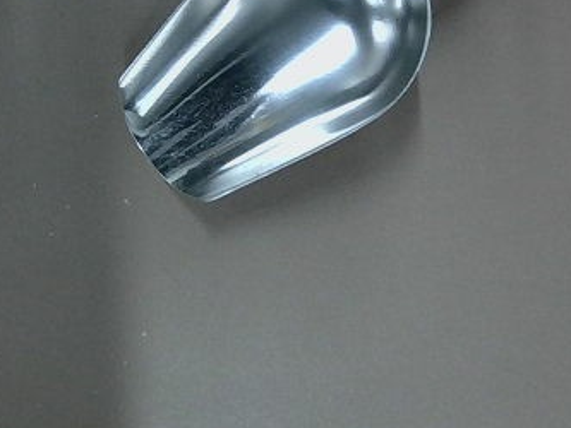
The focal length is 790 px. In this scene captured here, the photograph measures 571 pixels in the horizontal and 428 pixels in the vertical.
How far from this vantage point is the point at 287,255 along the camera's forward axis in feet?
1.242

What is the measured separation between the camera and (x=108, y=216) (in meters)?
0.375

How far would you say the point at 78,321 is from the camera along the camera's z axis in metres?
0.376

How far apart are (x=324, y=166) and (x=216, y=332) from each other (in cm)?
9.4

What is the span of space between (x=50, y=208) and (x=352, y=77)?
15.4 centimetres

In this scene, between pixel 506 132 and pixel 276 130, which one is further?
pixel 506 132

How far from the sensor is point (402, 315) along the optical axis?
381 mm

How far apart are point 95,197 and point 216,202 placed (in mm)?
58

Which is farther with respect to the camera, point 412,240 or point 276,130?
point 412,240

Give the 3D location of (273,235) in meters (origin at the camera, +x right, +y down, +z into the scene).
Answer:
(-0.006, 0.010, 0.378)

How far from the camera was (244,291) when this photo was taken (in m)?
0.378

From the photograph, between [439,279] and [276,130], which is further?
[439,279]

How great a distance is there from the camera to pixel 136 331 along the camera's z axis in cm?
37.7

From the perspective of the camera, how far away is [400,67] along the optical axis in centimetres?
34.2

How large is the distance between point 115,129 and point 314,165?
96 mm

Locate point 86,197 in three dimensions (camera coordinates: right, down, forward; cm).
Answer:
(-9.4, -0.8, 37.4)

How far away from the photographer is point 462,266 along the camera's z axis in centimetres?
38.2

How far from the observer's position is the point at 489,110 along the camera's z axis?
380mm

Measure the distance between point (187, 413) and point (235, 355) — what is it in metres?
0.035

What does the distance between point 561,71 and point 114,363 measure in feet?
0.836

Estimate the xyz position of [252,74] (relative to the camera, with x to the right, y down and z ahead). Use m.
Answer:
(-0.015, -0.063, 0.355)
